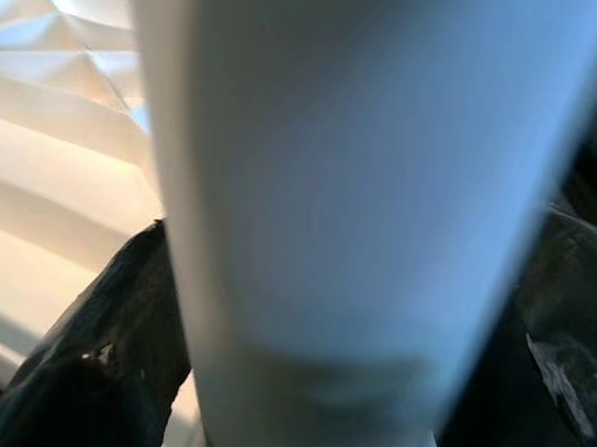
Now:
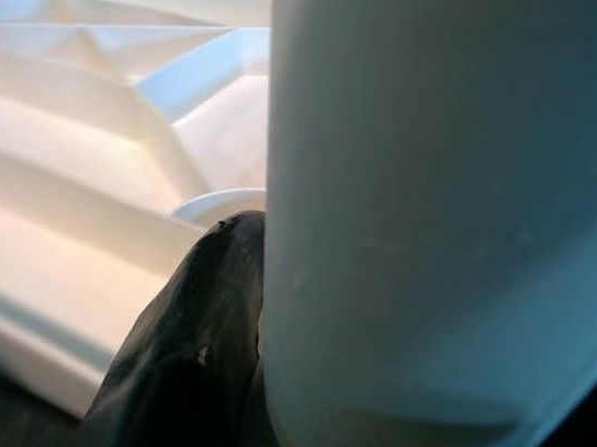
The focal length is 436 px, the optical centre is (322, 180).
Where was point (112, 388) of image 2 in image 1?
on the gripper
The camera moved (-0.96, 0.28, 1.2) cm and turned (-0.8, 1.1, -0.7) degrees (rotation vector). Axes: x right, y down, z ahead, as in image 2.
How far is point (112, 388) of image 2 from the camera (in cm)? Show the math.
Same point in image 1: it moves with the camera, so can't triangulate
Depth ≈ 5.7 cm
